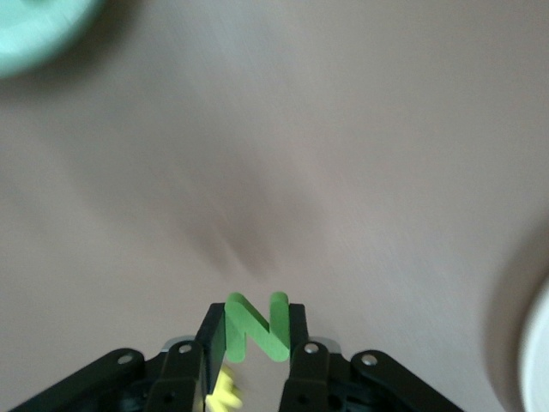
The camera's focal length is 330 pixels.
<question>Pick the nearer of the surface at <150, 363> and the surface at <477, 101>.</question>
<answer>The surface at <150, 363></answer>
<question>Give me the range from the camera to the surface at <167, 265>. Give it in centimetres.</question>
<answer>Around 22.2 centimetres</answer>
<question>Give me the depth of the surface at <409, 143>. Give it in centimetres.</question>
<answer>Around 20.1 centimetres</answer>
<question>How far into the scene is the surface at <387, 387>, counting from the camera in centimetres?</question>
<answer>Around 9.6 centimetres</answer>
